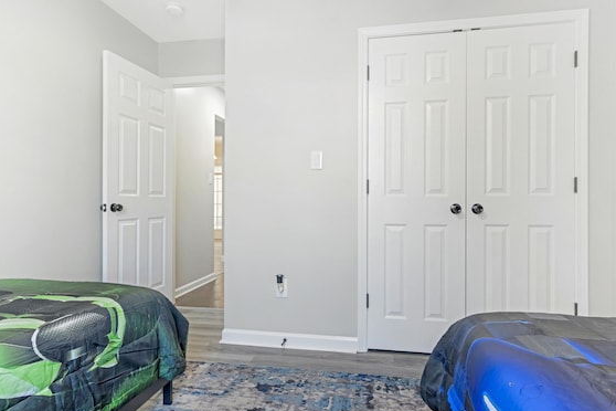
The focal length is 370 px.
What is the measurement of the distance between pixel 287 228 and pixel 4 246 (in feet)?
5.27

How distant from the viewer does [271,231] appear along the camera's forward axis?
8.31 ft

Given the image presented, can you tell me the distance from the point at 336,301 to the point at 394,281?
0.41 m

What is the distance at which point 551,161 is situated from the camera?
7.08 ft

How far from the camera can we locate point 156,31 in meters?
3.23

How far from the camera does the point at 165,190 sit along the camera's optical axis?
335 cm

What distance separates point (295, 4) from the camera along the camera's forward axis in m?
2.47

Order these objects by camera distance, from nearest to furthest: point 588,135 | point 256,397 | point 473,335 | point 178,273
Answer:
point 473,335, point 256,397, point 588,135, point 178,273

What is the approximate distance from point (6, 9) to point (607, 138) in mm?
3482

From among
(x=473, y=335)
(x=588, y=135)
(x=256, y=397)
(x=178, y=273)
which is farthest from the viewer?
(x=178, y=273)

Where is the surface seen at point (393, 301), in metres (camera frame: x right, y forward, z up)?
(0.56, 2.37, -0.62)

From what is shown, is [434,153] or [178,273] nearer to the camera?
[434,153]

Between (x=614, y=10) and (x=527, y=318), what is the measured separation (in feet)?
6.86

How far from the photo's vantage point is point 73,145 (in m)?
2.56

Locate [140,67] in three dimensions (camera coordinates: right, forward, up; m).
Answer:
(-1.39, 3.07, 1.15)

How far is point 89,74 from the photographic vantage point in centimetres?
268

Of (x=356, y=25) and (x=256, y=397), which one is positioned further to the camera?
(x=356, y=25)

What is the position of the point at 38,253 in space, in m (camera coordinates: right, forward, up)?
(-1.66, 2.30, -0.30)

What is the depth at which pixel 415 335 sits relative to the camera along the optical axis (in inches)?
92.1

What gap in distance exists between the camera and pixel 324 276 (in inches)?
96.5

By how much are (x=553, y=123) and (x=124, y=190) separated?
301 centimetres

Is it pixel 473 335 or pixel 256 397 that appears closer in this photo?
pixel 473 335

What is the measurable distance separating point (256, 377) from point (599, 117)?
244 centimetres
